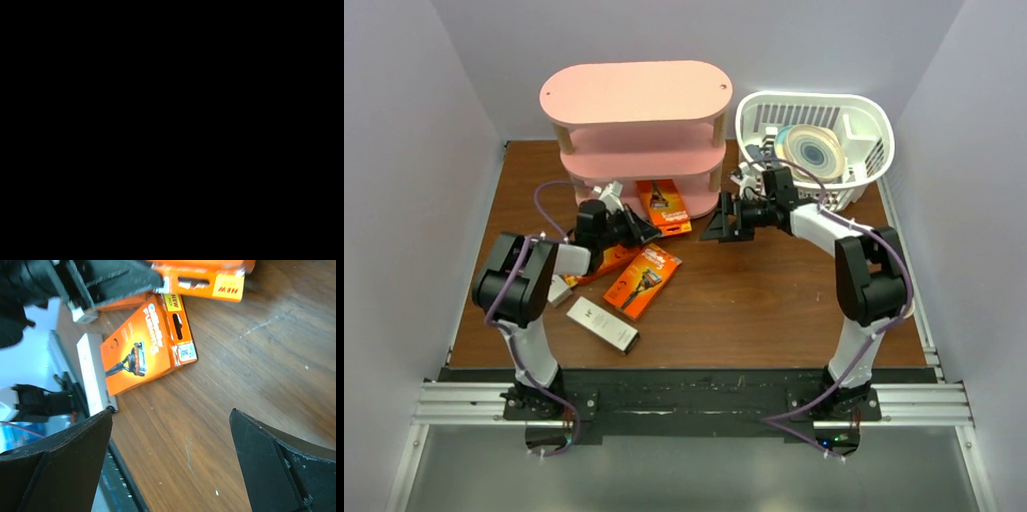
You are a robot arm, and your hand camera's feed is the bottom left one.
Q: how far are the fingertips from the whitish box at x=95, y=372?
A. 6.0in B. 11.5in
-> B.
